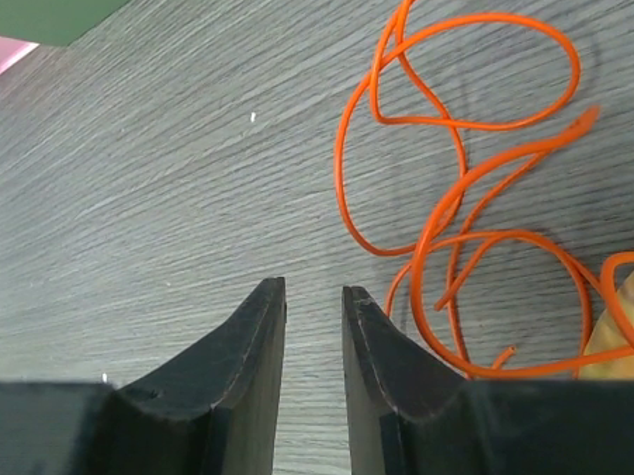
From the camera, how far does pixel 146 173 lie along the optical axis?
0.862 ft

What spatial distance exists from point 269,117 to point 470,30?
0.271ft

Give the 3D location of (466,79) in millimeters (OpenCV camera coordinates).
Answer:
(44, -46, 160)

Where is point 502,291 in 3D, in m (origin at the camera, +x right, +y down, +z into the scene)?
(0.053, 0.015, 0.156)

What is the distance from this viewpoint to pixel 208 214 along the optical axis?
0.236 m

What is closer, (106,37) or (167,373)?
(167,373)

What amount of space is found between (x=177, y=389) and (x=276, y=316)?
4.6cm

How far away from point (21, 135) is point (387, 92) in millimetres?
271

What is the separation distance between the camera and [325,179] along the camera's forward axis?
0.638ft

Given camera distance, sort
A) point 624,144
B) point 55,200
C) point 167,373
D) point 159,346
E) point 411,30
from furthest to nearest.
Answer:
point 55,200 > point 159,346 > point 411,30 > point 624,144 > point 167,373

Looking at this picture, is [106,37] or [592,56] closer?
[592,56]

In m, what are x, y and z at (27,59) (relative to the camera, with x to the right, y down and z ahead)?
(-0.178, -0.109, 0.336)

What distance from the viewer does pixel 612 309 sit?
0.355ft

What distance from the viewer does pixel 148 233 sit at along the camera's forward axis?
0.867 ft

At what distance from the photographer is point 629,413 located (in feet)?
0.109

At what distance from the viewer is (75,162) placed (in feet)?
1.001

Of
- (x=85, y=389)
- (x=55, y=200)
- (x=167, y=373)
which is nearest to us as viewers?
(x=85, y=389)

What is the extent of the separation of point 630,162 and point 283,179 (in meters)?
0.116

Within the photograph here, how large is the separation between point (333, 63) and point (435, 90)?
4.1 centimetres

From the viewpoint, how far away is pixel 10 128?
35.7 centimetres

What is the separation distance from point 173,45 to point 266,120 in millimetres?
70

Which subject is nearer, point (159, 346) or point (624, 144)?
point (624, 144)

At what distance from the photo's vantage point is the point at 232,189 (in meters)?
0.225
